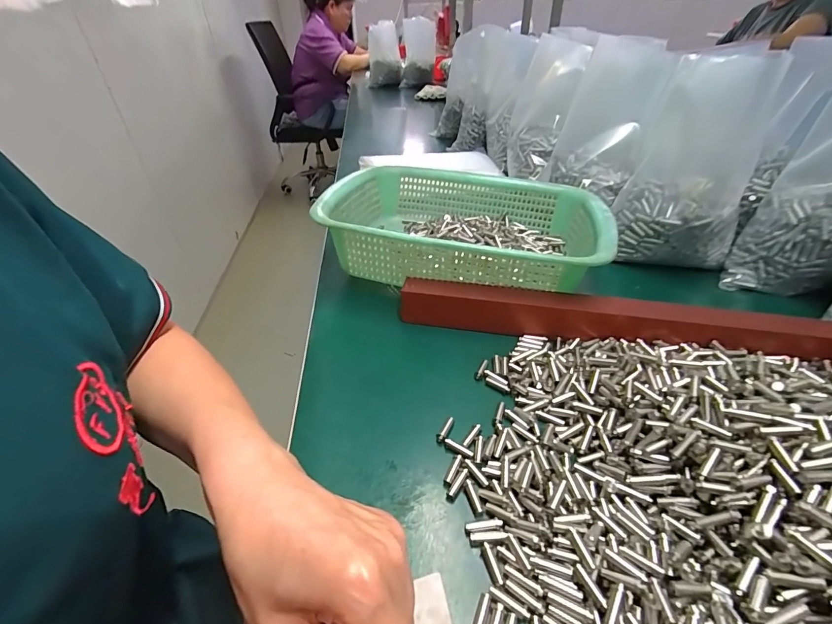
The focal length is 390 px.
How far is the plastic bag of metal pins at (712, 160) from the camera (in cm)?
44.0
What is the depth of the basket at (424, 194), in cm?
44.9
